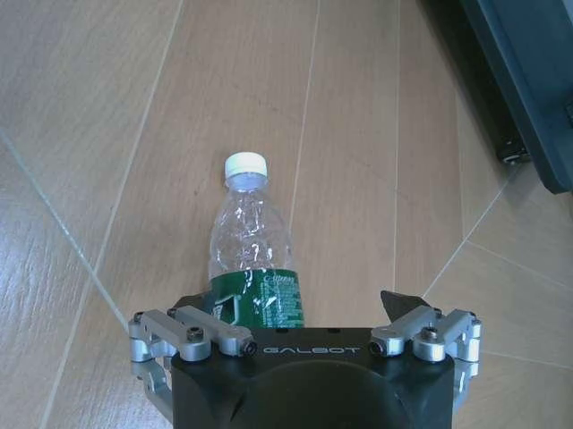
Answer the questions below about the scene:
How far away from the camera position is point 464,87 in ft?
1.884

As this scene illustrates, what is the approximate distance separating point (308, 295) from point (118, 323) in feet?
0.513

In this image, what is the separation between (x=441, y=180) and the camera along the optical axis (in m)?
0.476

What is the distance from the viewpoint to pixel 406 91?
0.475m

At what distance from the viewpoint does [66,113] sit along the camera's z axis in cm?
23.5

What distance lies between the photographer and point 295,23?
37.8 cm

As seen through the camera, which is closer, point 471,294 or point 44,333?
point 44,333

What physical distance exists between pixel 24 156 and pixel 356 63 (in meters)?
0.360

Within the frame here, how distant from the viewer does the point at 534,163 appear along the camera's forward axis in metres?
0.514

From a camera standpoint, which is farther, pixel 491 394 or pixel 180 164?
pixel 491 394

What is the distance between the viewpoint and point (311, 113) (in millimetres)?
364

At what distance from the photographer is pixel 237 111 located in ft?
1.028

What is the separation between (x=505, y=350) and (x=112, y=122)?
0.547 meters

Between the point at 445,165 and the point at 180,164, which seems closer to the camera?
the point at 180,164

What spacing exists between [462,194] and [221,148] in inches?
14.58

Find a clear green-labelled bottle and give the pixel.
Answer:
(250, 250)

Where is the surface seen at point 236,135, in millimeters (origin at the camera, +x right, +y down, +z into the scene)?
(-40, -73, 308)

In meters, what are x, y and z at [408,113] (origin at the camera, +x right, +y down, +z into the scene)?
(0.168, -0.141, 0.466)
